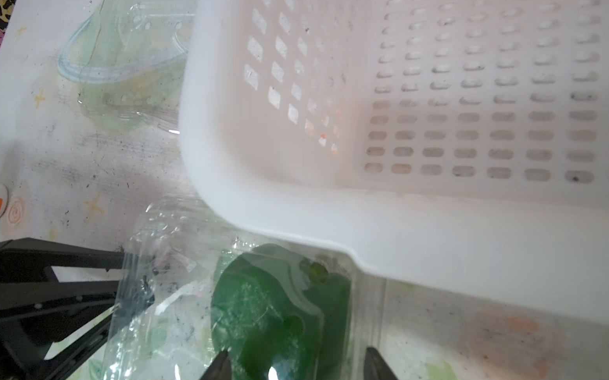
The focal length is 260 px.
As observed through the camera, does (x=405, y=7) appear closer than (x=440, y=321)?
No

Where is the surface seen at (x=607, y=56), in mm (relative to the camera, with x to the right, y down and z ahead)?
(148, -61, 140)

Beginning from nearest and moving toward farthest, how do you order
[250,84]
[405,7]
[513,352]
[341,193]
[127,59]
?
[341,193] → [250,84] → [513,352] → [405,7] → [127,59]

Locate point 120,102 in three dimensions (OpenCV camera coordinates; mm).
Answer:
(-183, -80, 261)

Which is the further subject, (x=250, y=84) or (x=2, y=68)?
(x=2, y=68)

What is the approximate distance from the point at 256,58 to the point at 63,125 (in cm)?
31.0

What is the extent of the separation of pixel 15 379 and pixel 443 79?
0.902 ft

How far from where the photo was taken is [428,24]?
0.172m

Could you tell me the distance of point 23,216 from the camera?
279 millimetres

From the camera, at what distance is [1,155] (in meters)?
0.318

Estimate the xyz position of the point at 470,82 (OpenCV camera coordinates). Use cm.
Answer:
(9.3, -5.6, 15.7)

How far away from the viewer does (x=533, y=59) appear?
150mm

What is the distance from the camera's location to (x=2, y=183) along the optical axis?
306 millimetres

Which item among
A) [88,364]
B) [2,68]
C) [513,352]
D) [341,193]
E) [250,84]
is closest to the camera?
[341,193]

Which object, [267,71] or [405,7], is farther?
[405,7]

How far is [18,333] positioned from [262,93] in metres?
0.168

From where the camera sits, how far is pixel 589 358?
119 millimetres

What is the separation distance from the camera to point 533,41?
151 mm

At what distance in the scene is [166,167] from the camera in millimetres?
225

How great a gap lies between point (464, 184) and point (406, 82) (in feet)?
0.218

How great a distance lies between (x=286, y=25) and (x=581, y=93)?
0.487 feet

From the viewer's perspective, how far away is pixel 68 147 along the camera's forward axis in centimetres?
27.5

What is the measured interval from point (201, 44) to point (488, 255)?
98mm
